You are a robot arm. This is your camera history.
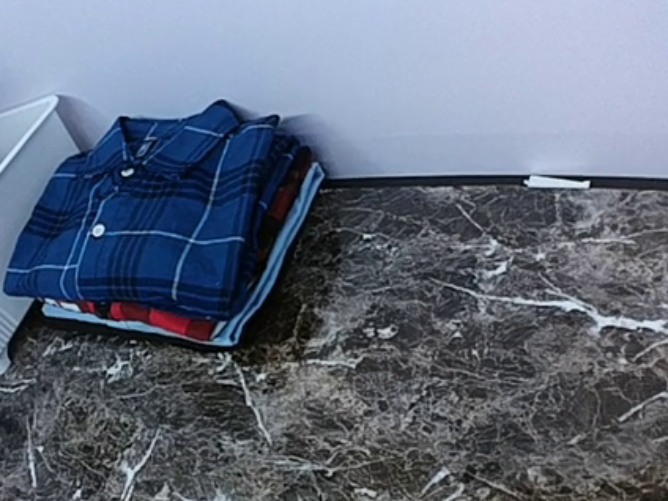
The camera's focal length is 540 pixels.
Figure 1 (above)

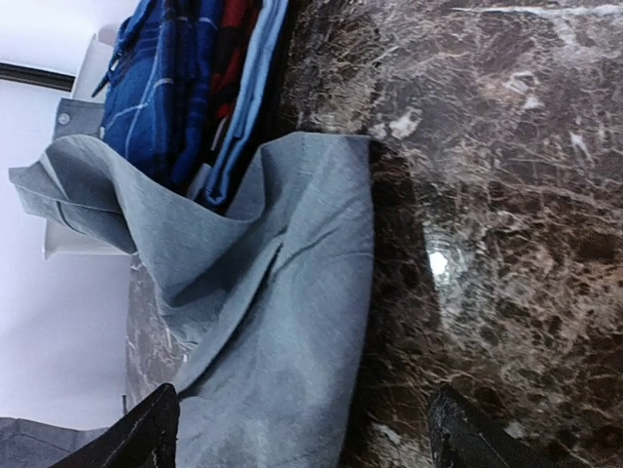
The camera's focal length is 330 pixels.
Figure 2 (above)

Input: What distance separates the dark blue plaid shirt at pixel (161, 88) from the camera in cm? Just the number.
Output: 17.2
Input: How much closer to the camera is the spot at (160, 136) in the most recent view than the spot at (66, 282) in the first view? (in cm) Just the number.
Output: 26.7
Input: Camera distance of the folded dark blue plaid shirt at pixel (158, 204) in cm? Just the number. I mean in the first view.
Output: 46.0
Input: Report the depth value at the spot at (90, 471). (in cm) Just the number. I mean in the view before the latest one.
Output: 41.1
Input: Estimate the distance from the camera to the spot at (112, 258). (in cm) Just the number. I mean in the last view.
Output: 67.4
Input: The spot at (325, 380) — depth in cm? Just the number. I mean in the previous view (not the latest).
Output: 41.4
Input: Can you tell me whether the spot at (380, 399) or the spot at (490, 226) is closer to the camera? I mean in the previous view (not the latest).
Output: spot at (380, 399)
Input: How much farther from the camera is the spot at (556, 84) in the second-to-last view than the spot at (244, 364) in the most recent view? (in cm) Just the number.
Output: 26.8
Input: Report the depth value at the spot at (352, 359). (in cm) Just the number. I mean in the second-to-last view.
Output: 42.0
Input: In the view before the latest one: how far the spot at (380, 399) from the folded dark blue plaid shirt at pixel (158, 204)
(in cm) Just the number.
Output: 25.3
